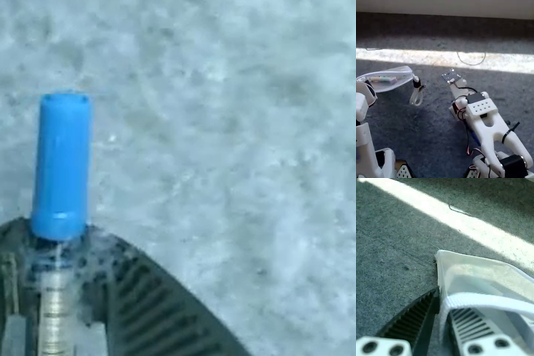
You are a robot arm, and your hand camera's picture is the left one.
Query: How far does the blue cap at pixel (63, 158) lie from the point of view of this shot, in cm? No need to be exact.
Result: roughly 11 centimetres
